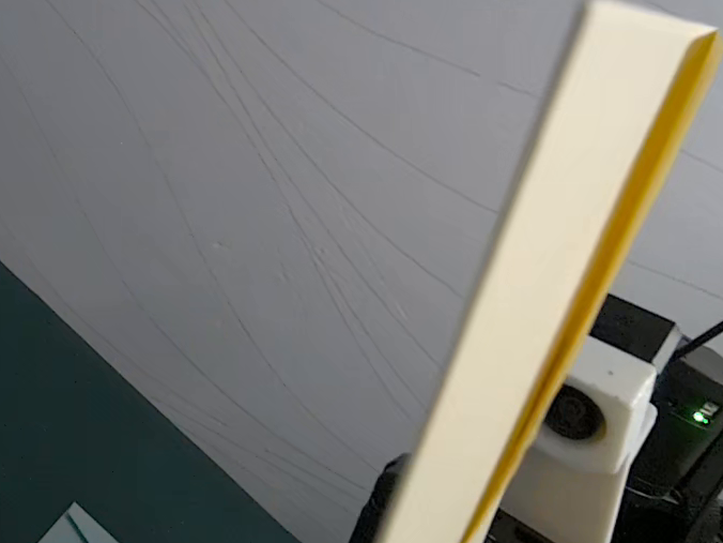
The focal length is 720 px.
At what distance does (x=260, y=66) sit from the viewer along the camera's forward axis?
27.65 inches

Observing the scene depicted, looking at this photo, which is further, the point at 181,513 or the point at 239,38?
the point at 239,38

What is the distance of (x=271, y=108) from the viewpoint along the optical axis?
0.706 metres

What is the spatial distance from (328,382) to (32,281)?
34.5 centimetres

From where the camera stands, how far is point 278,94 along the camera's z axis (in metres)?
0.704

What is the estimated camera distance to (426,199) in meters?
0.705

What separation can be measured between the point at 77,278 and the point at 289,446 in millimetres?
285

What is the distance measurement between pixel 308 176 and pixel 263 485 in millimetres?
309

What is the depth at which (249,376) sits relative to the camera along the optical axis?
741 millimetres

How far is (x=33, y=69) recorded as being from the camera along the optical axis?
0.722 m

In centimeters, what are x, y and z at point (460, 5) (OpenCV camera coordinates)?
(7.9, -21.7, 68.2)

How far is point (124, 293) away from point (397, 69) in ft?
1.134

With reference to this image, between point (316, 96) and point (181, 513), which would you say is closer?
point (181, 513)

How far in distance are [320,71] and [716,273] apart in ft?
1.252

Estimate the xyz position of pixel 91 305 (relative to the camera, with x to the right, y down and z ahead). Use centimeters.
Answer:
(-29.7, 3.4, 74.8)

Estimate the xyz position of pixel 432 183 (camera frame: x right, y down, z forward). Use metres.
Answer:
(0.059, -0.075, 0.702)

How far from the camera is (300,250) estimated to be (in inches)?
28.37

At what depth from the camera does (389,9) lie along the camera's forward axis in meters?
0.687

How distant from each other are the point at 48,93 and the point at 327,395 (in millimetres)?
416

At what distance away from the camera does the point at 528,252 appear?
89 mm
